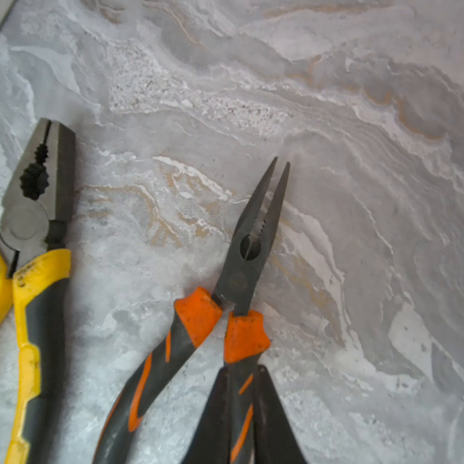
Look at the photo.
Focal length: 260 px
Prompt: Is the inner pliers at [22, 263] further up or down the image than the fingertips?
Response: Up.

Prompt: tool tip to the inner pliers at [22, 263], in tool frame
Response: Left: 0.097 m, up: 0.026 m and forward: 0.032 m.

